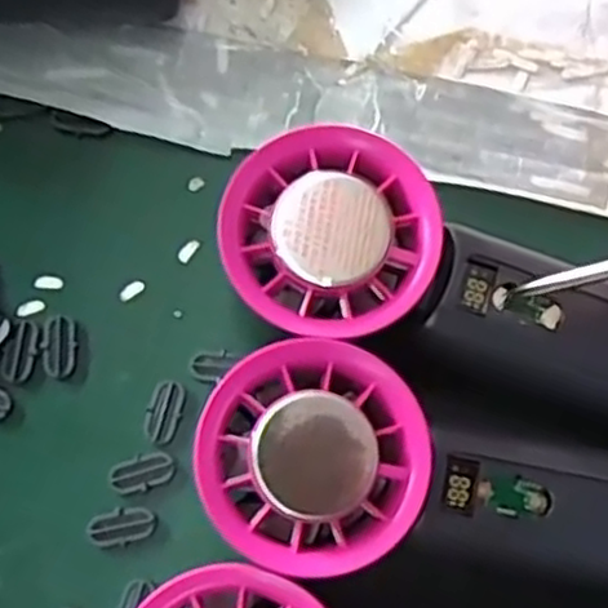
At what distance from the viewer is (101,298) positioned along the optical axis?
11.24 inches

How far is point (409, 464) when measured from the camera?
8.84 inches

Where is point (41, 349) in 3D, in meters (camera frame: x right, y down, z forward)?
(-0.081, 0.014, 0.279)

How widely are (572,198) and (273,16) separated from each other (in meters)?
0.116

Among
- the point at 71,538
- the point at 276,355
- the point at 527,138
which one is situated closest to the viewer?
the point at 276,355

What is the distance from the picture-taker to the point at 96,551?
0.868 feet

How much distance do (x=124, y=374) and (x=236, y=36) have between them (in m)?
0.119

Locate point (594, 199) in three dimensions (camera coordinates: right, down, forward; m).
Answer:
(0.094, -0.034, 0.292)

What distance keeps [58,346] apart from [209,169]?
0.074 metres

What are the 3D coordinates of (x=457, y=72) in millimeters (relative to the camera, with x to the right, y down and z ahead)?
(51, -76, 301)

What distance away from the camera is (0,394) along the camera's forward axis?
10.85 inches

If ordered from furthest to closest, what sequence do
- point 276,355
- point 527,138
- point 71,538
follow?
point 527,138 > point 71,538 > point 276,355

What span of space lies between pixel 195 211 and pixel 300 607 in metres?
0.133

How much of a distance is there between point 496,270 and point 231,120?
10.5 cm

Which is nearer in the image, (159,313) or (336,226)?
(336,226)

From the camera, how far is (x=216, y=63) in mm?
304

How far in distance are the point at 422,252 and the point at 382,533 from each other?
0.073 m

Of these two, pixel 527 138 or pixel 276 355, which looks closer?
pixel 276 355

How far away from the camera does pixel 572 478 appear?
0.771ft

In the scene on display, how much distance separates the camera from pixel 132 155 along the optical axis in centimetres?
29.7

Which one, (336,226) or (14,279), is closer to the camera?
(336,226)

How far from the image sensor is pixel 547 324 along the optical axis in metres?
0.247

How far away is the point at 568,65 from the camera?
0.989ft
